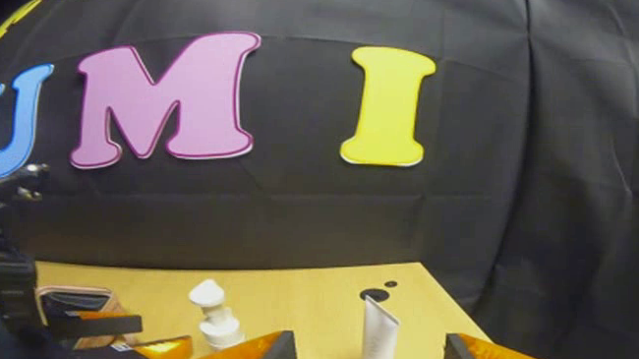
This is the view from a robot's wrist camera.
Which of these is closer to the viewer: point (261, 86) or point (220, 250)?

Point (261, 86).

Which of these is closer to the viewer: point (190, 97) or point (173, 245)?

Point (190, 97).

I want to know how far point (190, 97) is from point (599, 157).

Roughly 32.1 inches.

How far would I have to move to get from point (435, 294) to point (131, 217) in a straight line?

Roughly 24.7 inches.

